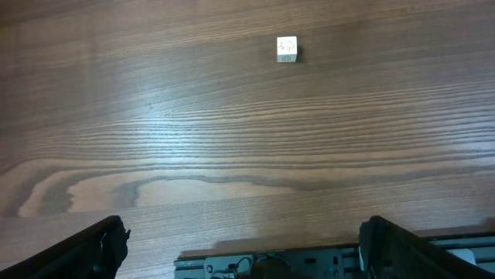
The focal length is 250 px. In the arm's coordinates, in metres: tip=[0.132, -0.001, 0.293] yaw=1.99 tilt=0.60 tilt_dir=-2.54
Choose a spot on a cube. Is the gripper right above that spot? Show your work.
Cube: at (286, 42)
Going straight down, the gripper lands at: (269, 187)
Offset right in the image: about 0.026 m
Offset up in the image: about 0.221 m
Image right, in the arm's axes = (cos(yaw), sin(yaw)) = (cos(1.99), sin(1.99)) = (-0.407, 0.913)
Image up, in the arm's axes = (-sin(yaw), cos(yaw)) = (-0.913, -0.407)
Move = offset right * image right + offset up * image up = 0.026 * (-0.407, 0.913) + 0.221 * (-0.913, -0.407) = (-0.212, -0.066) m
New position = tip + move = (0.132, -0.001) + (-0.212, -0.066) = (-0.080, -0.067) m
Distance to move = sqrt((-0.212)^2 + (-0.066)^2) = 0.222 m
Lined up (within 0.02 m)? 0.222 >= 0.02, so no
